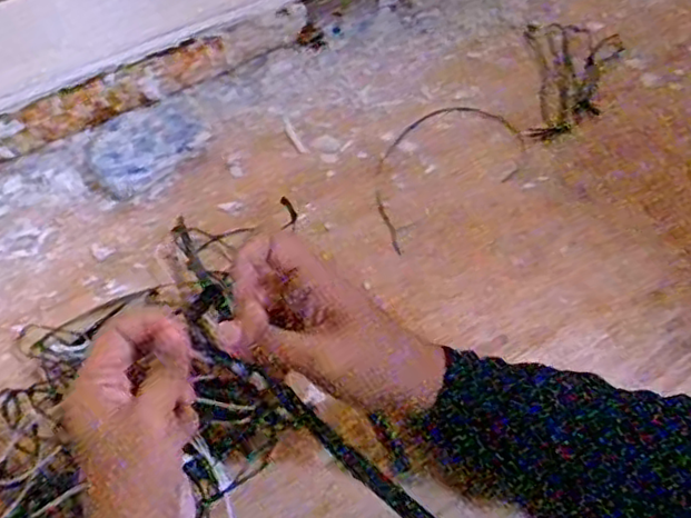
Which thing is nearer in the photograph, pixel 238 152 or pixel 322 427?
pixel 322 427

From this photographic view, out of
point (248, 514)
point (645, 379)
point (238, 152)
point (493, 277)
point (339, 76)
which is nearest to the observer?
point (248, 514)

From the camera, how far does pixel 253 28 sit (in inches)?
25.03

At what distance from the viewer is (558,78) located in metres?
0.642

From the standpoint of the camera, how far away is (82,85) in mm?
583

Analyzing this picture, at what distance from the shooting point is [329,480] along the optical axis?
0.434 m

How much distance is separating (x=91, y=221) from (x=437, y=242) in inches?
10.36

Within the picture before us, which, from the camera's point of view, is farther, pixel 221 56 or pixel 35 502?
pixel 221 56

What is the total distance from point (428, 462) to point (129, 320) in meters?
0.191

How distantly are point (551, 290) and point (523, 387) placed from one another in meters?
0.116

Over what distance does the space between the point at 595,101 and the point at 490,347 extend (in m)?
0.255

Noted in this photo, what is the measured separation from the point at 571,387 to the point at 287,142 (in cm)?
30.6

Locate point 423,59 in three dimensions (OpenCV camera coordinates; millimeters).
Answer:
(72, -184, 680)

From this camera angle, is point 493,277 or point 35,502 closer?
point 35,502

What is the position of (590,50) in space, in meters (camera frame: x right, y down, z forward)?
(0.221, -0.189, 0.666)

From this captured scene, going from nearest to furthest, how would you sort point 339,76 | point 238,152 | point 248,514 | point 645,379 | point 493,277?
point 248,514
point 645,379
point 493,277
point 238,152
point 339,76

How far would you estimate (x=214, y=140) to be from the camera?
60.5 cm

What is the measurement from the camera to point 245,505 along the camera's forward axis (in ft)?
1.394

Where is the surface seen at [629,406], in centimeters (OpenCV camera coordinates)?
(16.3, 8.5, 42.3)

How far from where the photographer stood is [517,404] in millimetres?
439

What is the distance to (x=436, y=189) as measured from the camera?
1.937 feet

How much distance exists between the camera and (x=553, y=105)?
2.080ft

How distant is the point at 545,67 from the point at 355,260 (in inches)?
10.50
